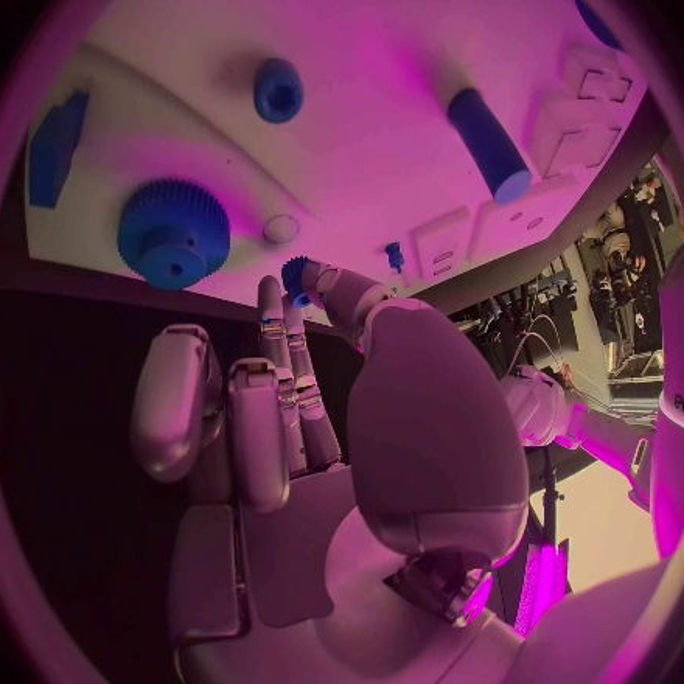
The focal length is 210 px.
Which lies at the greater depth: the surface at [247, 302] or the larger blue gear seen at [176, 232]? Answer: the surface at [247, 302]
How far off is the surface at [482, 237] from whoever took this picture? A rough figure will do. Answer: 0.18 m
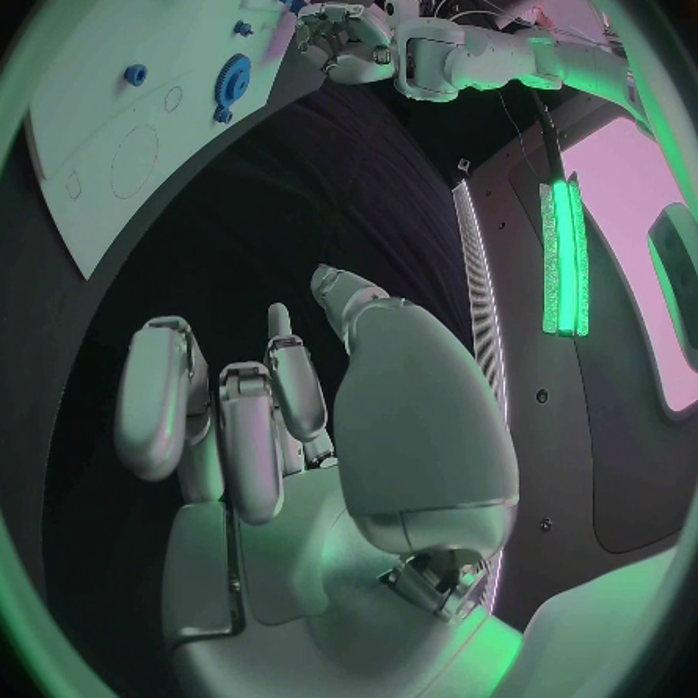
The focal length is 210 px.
Which lies at the greater depth: the surface at [433, 149] or the surface at [513, 279]? Answer: the surface at [433, 149]
How far off is the surface at [516, 416] from whoever took this picture? A rough figure will do. Answer: 1.18 m
